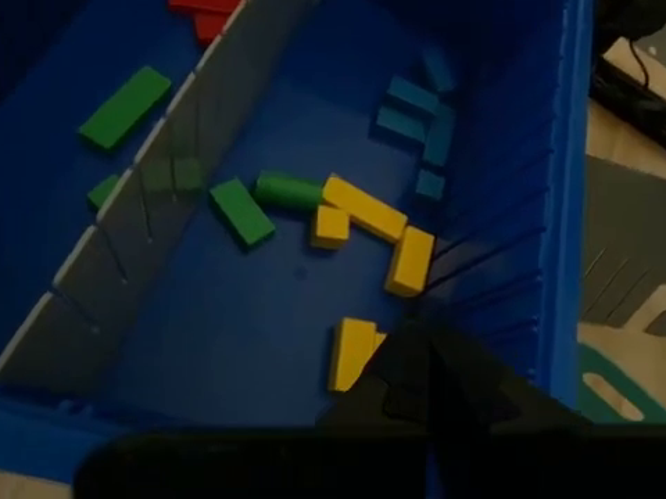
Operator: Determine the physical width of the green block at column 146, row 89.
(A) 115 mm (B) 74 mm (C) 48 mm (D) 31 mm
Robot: D
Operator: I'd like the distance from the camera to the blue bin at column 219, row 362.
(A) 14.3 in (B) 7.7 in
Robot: A
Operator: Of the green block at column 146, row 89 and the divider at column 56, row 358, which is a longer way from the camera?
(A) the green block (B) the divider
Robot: A
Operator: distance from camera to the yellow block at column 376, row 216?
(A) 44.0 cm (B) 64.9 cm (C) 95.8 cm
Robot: A
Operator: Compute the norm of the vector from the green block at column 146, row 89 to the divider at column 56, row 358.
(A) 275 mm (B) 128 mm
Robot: A
